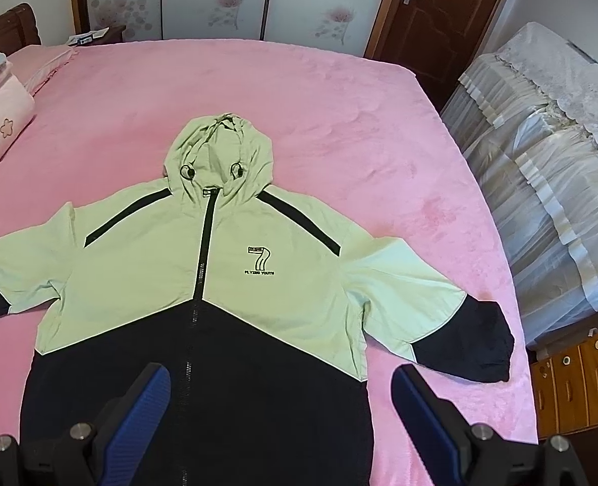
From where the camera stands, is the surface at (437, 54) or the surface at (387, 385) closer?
surface at (387, 385)
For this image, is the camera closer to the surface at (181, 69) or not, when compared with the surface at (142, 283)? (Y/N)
N.
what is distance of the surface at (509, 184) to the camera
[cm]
111.6
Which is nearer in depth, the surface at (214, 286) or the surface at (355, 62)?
surface at (214, 286)
